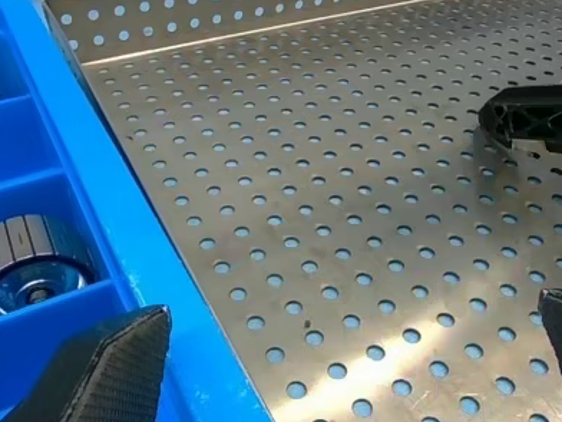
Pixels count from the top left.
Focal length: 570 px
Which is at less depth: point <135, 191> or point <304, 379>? point <135, 191>
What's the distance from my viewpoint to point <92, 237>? 6.5 inches
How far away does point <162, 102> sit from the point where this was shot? 12.2 inches
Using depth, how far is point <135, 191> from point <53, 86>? 2.7 inches
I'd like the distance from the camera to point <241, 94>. 12.5 inches
